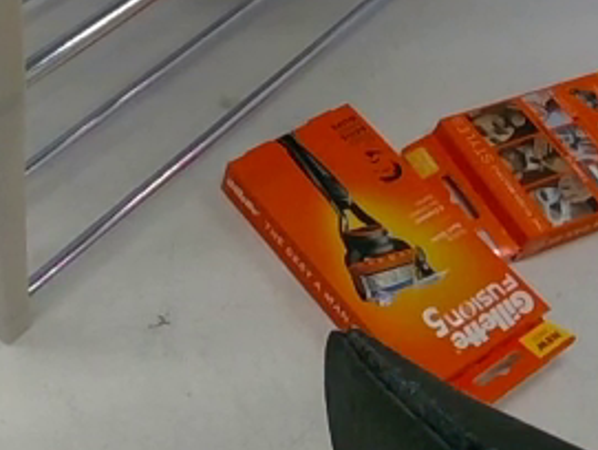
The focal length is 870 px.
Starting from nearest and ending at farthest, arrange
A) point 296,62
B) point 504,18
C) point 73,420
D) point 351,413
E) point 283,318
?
point 351,413
point 73,420
point 283,318
point 296,62
point 504,18

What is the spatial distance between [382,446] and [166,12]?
536 millimetres

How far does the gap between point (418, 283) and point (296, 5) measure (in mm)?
252

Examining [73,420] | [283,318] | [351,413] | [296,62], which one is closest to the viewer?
[351,413]

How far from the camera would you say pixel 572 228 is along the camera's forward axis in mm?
557

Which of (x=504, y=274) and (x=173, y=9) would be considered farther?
(x=173, y=9)

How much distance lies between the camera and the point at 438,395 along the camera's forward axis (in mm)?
113

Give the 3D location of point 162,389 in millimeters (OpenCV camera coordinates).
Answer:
(-72, 87, 453)

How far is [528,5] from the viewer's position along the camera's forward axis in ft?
2.313

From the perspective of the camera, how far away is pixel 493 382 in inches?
18.90

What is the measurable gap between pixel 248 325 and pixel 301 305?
1.36 inches

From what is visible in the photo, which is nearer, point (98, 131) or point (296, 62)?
point (98, 131)

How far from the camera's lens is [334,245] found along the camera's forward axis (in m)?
0.502

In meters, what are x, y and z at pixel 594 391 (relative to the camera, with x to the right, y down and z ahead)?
(0.161, 0.093, 0.519)

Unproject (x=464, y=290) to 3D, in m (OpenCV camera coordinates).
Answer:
(0.089, 0.036, 0.507)

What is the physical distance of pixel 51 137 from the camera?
52.9 cm

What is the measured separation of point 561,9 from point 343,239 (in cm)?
31.7

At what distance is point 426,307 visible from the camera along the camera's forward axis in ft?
1.621

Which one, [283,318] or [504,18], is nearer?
[283,318]

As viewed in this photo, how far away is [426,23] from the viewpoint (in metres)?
0.668

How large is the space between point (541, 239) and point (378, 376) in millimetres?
444

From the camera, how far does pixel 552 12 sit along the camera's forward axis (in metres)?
0.707

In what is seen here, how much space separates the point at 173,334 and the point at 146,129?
5.77 inches
